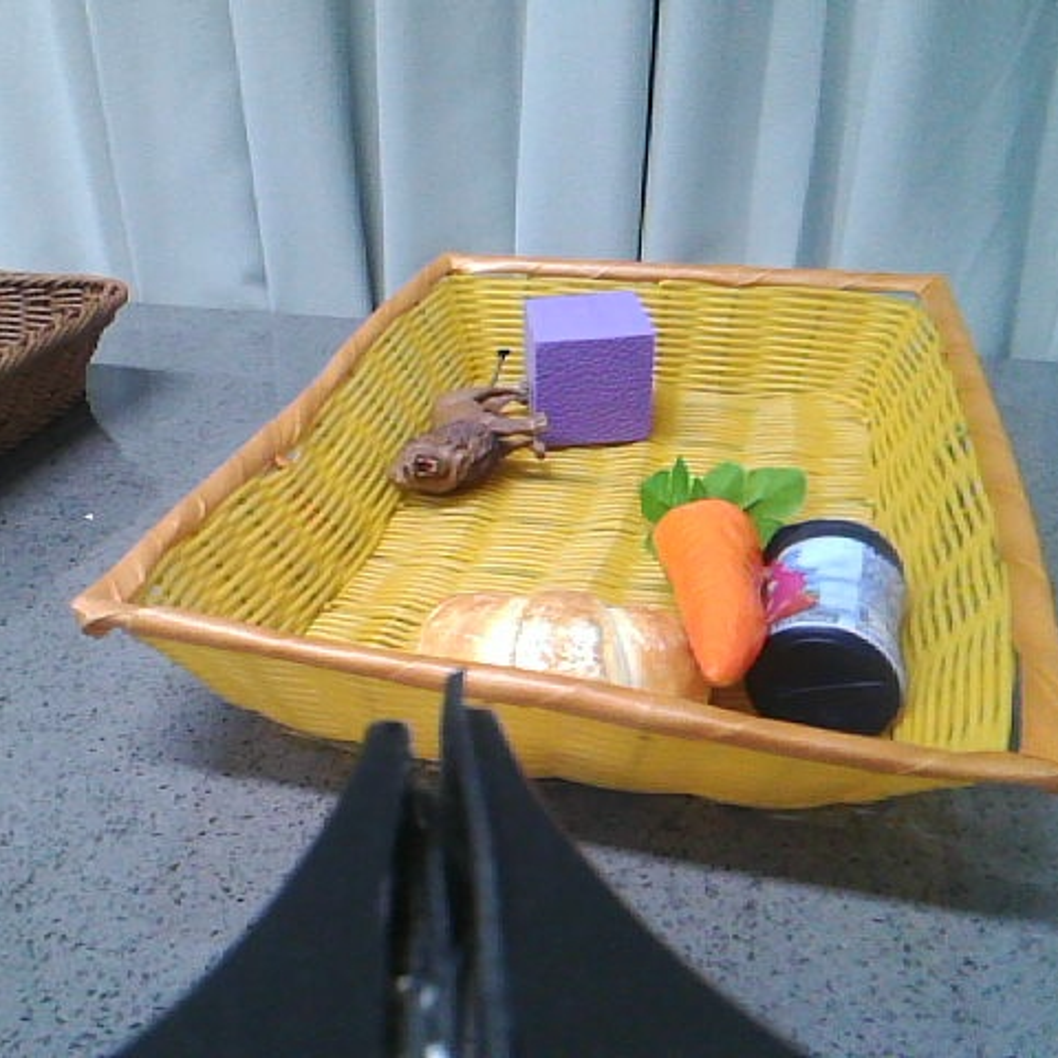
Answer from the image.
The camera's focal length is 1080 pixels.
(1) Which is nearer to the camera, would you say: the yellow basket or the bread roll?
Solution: Of the yellow basket and the bread roll, the lower depth value goes to the bread roll.
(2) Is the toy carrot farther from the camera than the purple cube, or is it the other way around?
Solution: Of the toy carrot and the purple cube, the one farther from the camera is the purple cube.
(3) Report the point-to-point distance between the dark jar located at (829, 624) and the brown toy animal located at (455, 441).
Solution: The straight-line distance between the dark jar and the brown toy animal is 0.216m.
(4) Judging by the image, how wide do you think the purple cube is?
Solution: Side to side, the width of the purple cube is about 0.064m.
